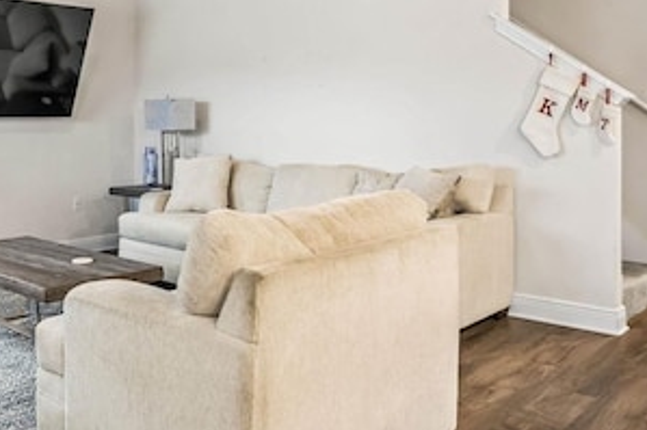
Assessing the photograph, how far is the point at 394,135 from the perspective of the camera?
5.12 m

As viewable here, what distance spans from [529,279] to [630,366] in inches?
36.3

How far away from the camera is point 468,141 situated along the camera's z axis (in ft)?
15.8

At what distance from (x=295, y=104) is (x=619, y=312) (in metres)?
2.59

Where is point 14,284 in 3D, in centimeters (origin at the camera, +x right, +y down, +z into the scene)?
(-146, 34, 328)

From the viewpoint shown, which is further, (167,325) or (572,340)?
(572,340)

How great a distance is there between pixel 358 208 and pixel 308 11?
3.48m

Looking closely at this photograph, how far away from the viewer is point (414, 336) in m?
2.46

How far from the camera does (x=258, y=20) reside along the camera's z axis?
577 centimetres

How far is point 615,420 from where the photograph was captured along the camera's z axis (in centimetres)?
322

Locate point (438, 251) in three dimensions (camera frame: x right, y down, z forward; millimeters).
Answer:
(368, 116, 2545)

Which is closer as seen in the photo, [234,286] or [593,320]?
[234,286]

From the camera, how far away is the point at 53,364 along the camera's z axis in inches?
94.1

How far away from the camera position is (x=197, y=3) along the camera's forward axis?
614 centimetres

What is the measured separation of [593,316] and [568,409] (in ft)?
4.35

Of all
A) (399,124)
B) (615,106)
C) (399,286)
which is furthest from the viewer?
(399,124)

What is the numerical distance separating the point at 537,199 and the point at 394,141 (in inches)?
39.5

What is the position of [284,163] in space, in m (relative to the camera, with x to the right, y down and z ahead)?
(-0.32, -0.41, 5.74)

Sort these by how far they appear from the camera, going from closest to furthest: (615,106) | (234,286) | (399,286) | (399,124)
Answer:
(234,286) < (399,286) < (615,106) < (399,124)

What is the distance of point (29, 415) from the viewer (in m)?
2.82

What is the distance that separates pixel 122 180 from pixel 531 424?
4591 mm

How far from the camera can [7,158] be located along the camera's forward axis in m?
5.63

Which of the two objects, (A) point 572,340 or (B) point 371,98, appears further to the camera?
(B) point 371,98
